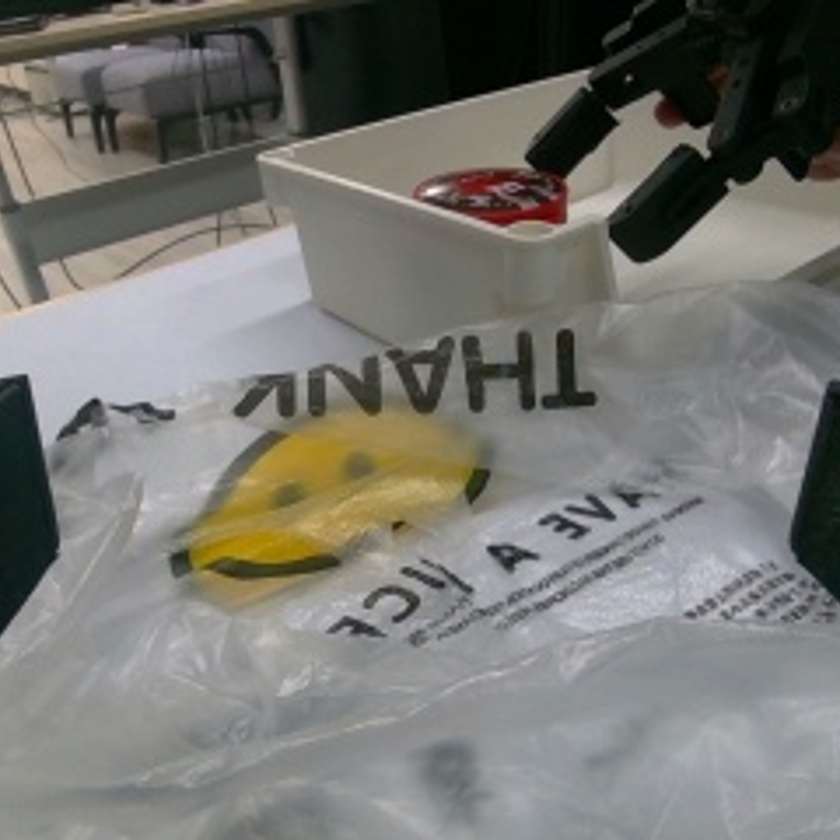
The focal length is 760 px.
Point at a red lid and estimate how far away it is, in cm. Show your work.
Pixel: (509, 197)
Edges: (418, 197), (565, 197)
Size in the image = 565 - 418 = 147 px
True size ≈ 5.9 cm
Depth = focal length * true size / size in the image = 760 * 5.9 / 147 = 30.5 cm
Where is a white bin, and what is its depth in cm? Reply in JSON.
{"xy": [418, 271], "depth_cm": 31.2}
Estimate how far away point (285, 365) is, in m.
0.363
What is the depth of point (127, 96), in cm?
260.6
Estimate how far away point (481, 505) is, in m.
0.256
